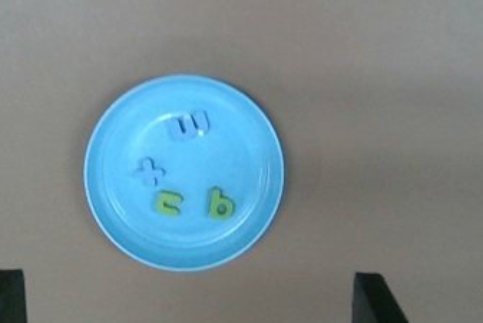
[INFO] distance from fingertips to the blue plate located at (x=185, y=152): 41.2 centimeters
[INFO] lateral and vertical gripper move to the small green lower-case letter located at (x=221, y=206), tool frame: 0.7 centimeters to the right, then 9.1 centimeters down
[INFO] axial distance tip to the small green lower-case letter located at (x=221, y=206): 41.0 centimeters
